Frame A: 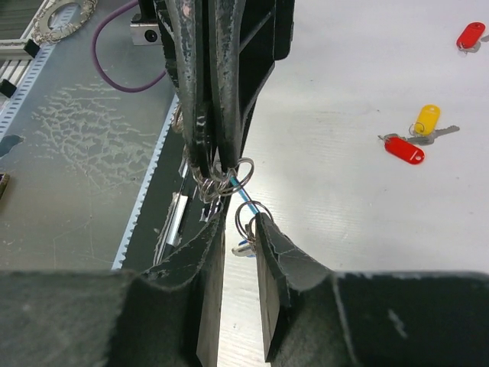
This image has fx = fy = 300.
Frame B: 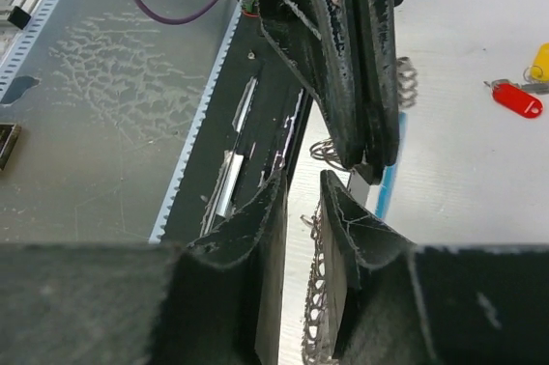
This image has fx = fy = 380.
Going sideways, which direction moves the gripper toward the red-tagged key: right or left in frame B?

right

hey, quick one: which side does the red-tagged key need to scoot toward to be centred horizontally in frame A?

left

